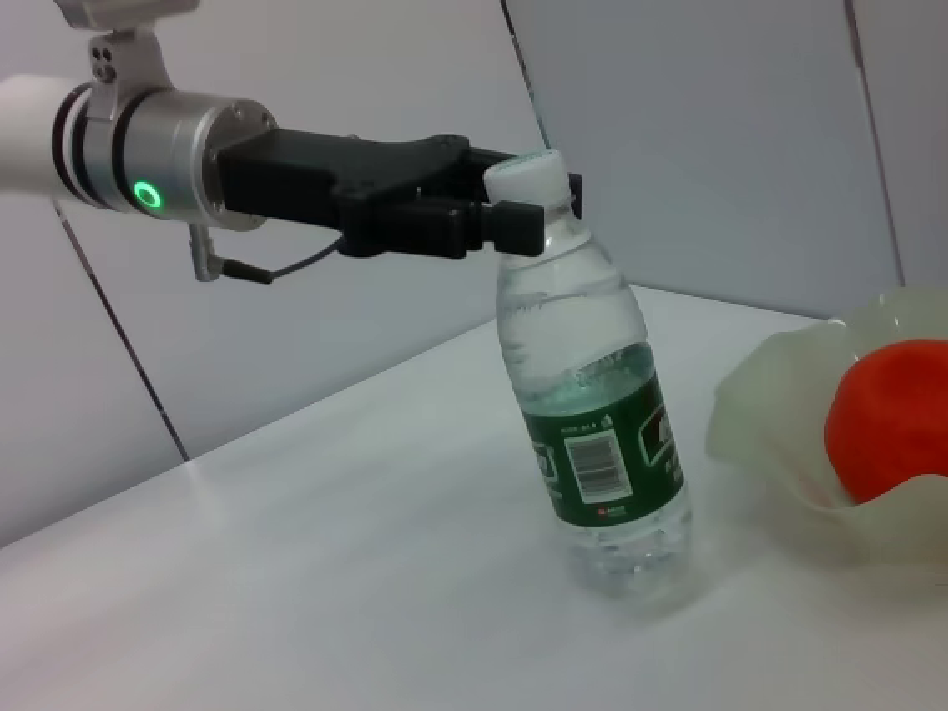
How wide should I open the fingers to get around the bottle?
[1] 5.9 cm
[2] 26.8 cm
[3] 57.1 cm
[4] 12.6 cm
1
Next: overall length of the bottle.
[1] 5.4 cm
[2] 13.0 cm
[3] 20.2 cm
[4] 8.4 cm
3
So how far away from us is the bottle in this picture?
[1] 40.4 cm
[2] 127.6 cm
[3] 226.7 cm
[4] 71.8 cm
1
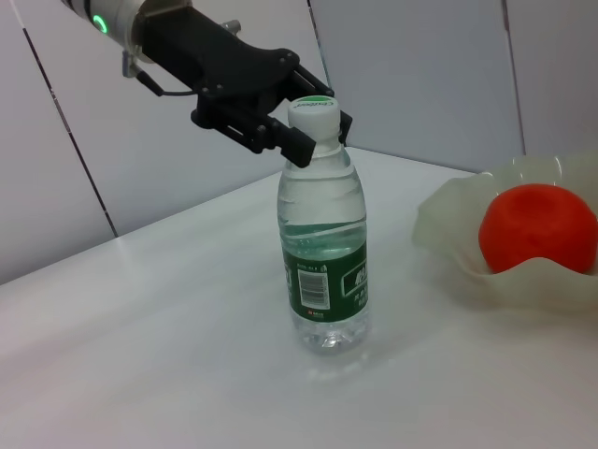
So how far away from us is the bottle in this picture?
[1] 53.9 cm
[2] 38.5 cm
2
